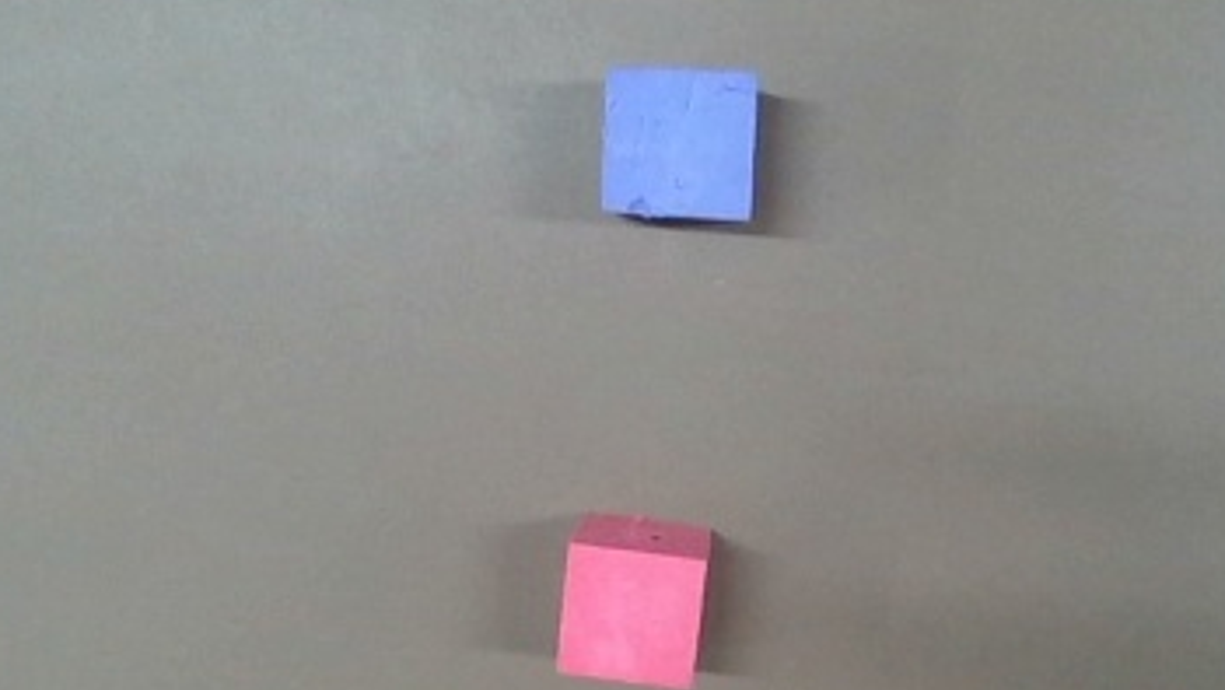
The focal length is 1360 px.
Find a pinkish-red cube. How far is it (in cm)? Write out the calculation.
Location: (631, 604)
Endpoints: (560, 591), (706, 610)
Span in pixels = sqrt((706 - 560)^2 + (610 - 591)^2) = 147 px
Physical span: about 6.3 cm
Distance = focal length * physical span / span in pixels = 1360 * 6.3 / 147 = 58.3 cm
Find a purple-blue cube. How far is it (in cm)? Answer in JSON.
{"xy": [677, 145], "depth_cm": 55.0}
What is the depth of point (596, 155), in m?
0.610
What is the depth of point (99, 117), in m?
0.616
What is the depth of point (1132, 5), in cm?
59.1
